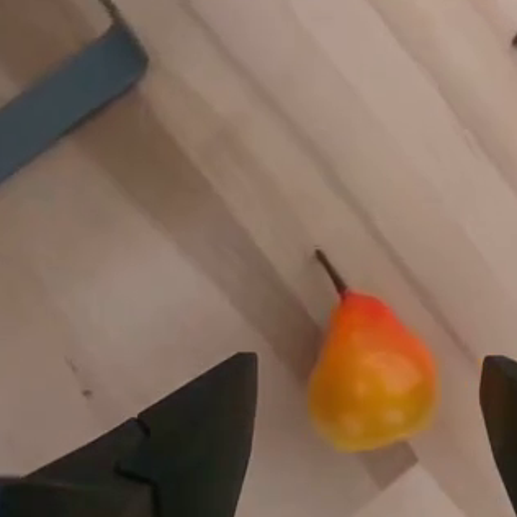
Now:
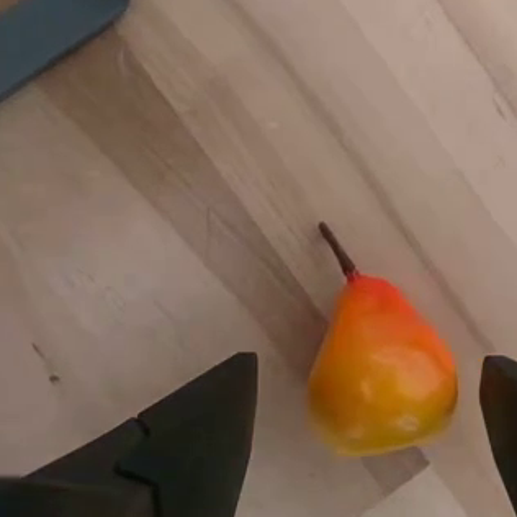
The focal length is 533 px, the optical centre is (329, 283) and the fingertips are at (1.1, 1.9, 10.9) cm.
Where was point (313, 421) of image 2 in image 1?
[314, 421]
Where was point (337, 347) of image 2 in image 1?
[333, 356]
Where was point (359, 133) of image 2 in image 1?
[348, 170]
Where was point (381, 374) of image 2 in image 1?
[372, 378]
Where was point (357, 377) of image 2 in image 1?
[351, 381]
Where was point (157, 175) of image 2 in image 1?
[174, 212]
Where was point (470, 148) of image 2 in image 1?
[444, 178]
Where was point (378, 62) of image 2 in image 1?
[364, 110]
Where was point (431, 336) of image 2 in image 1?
[415, 343]
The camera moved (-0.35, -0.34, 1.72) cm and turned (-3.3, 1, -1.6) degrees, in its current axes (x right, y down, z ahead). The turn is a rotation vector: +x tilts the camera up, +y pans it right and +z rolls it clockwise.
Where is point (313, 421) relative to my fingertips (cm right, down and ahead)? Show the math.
Match in image 1: (314, 421)
Lens distortion: small
Corrected for the turn = (314, 421) rotated by (3.3, -1, 1.6) degrees = (302, 388)
Disparity in y = 388 - 421 = -33 px
Pixels from centre = 388 - 283 = 105 px
Depth = (focal length · move down - pixels from centre · move ahead) / disparity = (533 · (-0.34) - 105 · 1.72) / (-33) = (-181.22 - 180.6) / (-33) = -361.82 / (-33) = 11.0 cm
Right of the camera = (x - centre x) · depth / focal length = (313 - 329) · 11.0 / 533 = -0.3 cm
Down from the camera = (y - centre y) · depth / focal length = (421 - 283) · 11.0 / 533 = 2.8 cm
Offset = (right, down, depth) - fingertips = (-0.3, 2.8, 11.0) - (1.1, 1.9, 10.9) = (-1.4, 0.9, 0.1) cm
Is that point where the fingertips would close? yes
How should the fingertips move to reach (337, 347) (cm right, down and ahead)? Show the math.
Match in image 1: (333, 356)
Lens distortion: small
Corrected for the turn = (333, 356) rotated by (3.3, -1, 1.6) degrees = (322, 325)
Disparity in y = 325 - 347 = -22 px
Pixels from centre = 325 - 283 = 42 px
Depth = (focal length · move down - pixels from centre · move ahead) / disparity = (533 · (-0.34) - 42 · 1.72) / (-22) = (-181.22 - 72.24) / (-22) = -253.46 / (-22) = 11.5 cm
Right of the camera = (x - centre x) · depth / focal length = (337 - 329) · 11.5 / 533 = 0.2 cm
Down from the camera = (y - centre y) · depth / focal length = (347 - 283) · 11.5 / 533 = 1.4 cm
Offset = (right, down, depth) - fingertips = (0.2, 1.4, 11.5) - (1.1, 1.9, 10.9) = (-0.9, -0.5, 0.6) cm
Is that point where the fingertips would close? maybe
